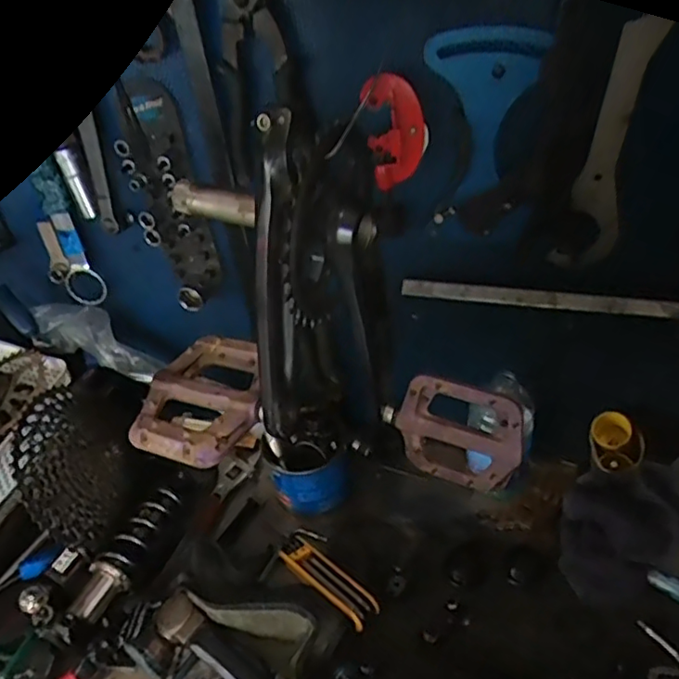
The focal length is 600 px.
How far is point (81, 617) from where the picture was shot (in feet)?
2.035

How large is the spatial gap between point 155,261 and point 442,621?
0.530 m

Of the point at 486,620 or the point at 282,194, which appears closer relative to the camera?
the point at 282,194

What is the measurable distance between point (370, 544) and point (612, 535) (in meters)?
0.260

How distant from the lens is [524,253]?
616 mm

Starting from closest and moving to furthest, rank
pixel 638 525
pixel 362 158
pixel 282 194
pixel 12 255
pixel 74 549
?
pixel 282 194
pixel 362 158
pixel 638 525
pixel 74 549
pixel 12 255

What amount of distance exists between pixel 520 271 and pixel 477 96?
0.183 metres

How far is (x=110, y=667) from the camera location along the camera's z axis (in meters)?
0.623

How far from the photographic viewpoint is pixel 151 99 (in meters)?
0.618

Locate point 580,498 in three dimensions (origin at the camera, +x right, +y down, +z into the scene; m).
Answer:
(0.250, 0.165, 0.620)

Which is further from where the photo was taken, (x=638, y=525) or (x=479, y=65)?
(x=638, y=525)

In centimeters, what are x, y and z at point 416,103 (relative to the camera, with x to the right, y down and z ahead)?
(6.9, -21.0, 53.2)

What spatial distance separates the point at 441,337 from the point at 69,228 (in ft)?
1.557

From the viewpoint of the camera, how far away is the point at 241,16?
52.9 centimetres

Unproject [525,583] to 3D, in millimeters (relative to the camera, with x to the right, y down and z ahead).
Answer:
(197, 259, 632)

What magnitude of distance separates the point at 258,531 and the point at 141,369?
0.254m

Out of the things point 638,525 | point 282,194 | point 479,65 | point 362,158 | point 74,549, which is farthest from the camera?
point 74,549

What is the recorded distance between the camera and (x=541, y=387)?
712 mm

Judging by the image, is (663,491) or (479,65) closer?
(479,65)

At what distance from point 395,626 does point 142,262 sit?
1.703 feet

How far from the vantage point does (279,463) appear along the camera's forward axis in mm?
715

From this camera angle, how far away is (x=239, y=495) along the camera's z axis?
0.782 meters

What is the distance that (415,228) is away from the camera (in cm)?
62.2
